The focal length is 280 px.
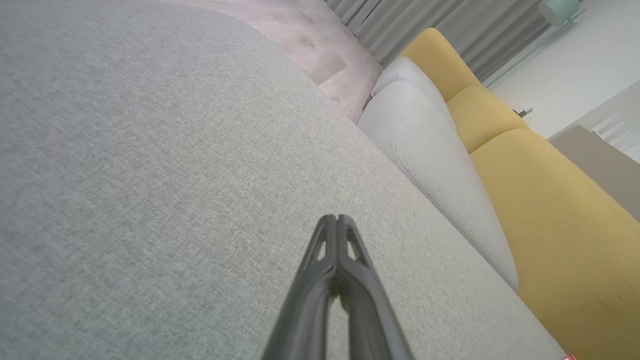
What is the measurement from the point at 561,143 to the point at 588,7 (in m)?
2.067

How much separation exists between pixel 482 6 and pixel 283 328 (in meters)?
3.837

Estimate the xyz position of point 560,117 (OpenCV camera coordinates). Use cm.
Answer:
(150.0, -39.8, 167.1)

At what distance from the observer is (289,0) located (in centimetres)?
220.5

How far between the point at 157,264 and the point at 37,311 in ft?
0.145

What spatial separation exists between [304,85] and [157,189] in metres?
0.277

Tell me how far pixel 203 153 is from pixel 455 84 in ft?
9.196

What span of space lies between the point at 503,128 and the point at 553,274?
3.465 ft

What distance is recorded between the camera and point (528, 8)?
9.311 ft

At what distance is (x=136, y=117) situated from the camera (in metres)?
0.177

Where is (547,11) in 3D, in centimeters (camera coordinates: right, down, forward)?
(206.5, -154.0, 247.9)

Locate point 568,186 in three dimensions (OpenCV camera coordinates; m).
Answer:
(0.855, 0.018, 0.902)

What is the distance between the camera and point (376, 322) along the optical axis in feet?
0.197

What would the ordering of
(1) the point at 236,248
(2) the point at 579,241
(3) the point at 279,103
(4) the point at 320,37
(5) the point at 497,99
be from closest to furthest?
(1) the point at 236,248
(3) the point at 279,103
(2) the point at 579,241
(5) the point at 497,99
(4) the point at 320,37

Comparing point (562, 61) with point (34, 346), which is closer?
point (34, 346)

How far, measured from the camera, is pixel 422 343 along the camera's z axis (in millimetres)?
211

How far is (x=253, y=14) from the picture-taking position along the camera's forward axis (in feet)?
4.953

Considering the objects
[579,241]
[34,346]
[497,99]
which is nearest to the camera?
[34,346]

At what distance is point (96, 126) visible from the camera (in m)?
0.158

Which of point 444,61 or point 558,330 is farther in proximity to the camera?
point 444,61

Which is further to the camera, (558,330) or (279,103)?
(558,330)

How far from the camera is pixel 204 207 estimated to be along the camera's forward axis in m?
0.167

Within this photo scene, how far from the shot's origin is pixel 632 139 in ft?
4.711
